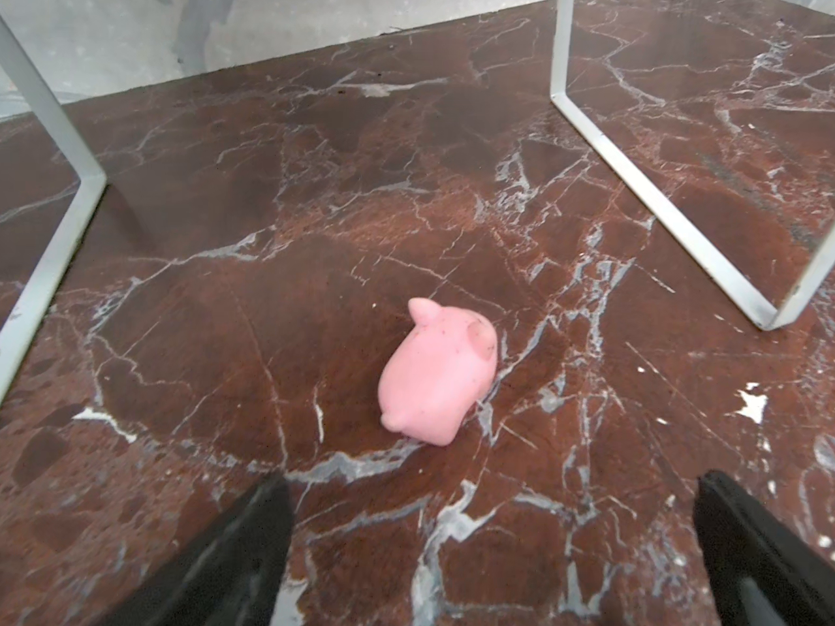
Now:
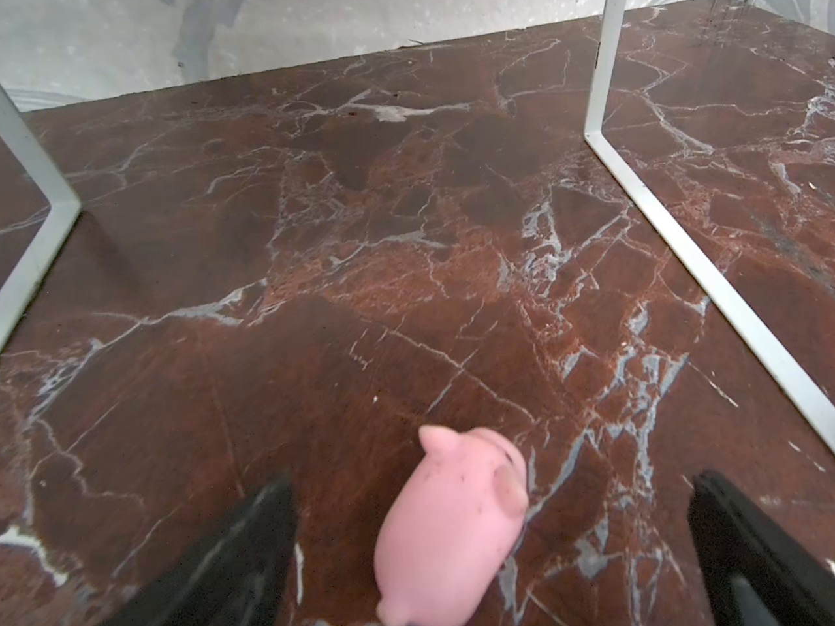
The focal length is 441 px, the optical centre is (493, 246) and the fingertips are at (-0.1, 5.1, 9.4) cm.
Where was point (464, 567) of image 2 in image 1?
[448, 388]
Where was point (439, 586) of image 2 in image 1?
[427, 398]
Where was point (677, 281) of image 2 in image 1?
[629, 205]
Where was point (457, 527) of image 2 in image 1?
[440, 362]
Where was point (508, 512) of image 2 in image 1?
[480, 353]
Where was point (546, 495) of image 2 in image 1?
[515, 361]
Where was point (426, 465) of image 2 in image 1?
[415, 329]
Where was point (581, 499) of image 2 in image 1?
[543, 362]
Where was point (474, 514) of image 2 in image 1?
[454, 354]
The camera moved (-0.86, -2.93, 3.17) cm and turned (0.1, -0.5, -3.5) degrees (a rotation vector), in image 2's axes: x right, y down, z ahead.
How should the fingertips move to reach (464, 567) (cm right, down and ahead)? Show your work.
Same point in image 1: (448, 388)
Lens distortion: small
Without the rotation = (448, 388) rotated by (-0.1, 0.5, 3.5) degrees = (443, 386)
Shift in y = 386 - 567 = -181 px
Pixels from centre = 386 - 246 = 140 px
Depth = (focal length * move down - pixels from centre * move ahead) / shift = (441 * (-2.93) - 140 * 3.17) / (-181) = (-1292.13 - 443.8) / (-181) = -1735.93 / (-181) = 9.6 cm
Right of the camera ≈ -0.6 cm
Down from the camera ≈ 6.5 cm
Offset = (right, down, depth) - fingertips = (-0.6, 6.5, 9.6) - (-0.1, 5.1, 9.4) = (-0.5, 1.4, 0.2) cm
Between the fingers? maybe
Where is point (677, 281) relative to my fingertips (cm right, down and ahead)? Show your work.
Same point in image 1: (629, 205)
Lens distortion: small, but non-square pixels can throw off triangulation
Depth by eye ≈ 19.6 cm
Right of the camera ≈ 8.2 cm
Down from the camera ≈ 1.4 cm
Offset = (right, down, depth) - fingertips = (8.2, 1.4, 19.6) - (-0.1, 5.1, 9.4) = (8.3, -3.7, 10.2) cm
Between the fingers? no
